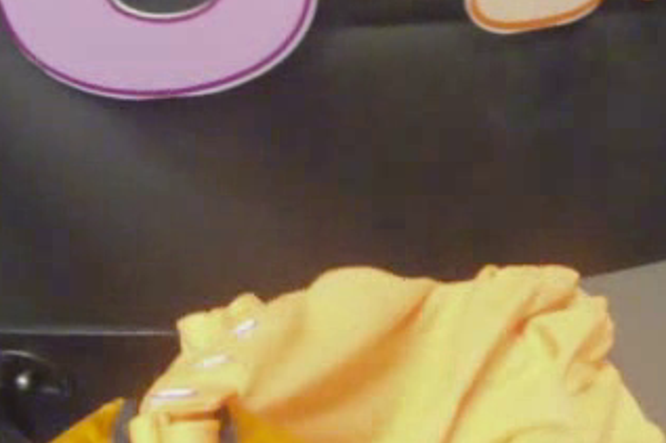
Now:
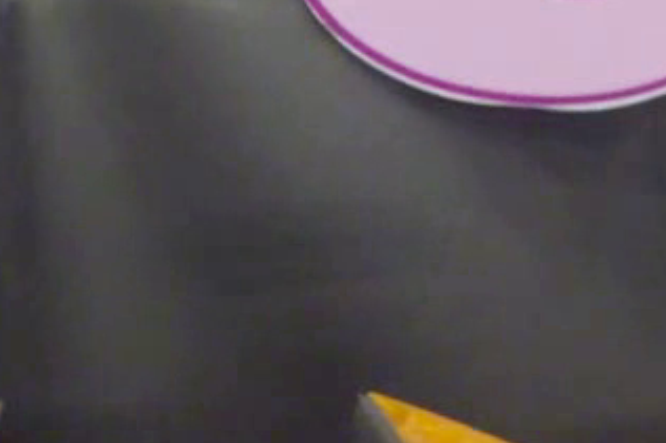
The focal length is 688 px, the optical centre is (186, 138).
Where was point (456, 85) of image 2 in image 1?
[123, 90]
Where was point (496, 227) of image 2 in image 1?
[176, 177]
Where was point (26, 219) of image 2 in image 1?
out of view
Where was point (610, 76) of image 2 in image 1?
[218, 69]
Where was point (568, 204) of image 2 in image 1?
[221, 157]
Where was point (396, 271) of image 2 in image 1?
[121, 213]
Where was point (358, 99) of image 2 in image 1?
[67, 108]
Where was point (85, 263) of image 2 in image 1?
out of view
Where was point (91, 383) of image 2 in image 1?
out of view
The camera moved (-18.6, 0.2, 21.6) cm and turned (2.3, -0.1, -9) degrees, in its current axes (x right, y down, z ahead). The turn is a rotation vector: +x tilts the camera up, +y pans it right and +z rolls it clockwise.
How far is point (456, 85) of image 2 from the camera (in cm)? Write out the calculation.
In image 1: (123, 90)
Lens distortion: too large to triangulate
Depth by eye ≈ 33.8 cm
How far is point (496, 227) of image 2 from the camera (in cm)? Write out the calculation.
In image 1: (176, 177)
Lens distortion: too large to triangulate
Depth by eye ≈ 35.2 cm
